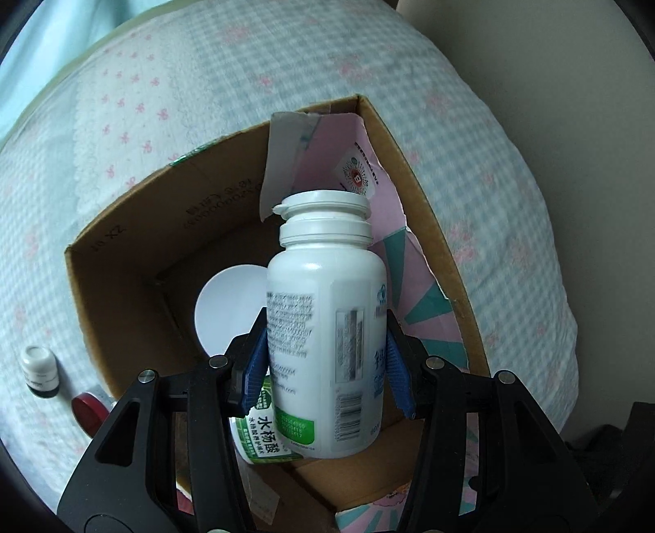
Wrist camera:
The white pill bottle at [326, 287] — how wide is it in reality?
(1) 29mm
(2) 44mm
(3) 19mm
2
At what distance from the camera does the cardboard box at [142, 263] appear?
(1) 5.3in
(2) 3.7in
1
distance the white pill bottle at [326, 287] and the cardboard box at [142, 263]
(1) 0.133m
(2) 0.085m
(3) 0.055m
1
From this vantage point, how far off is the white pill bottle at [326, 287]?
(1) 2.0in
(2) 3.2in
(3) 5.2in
2
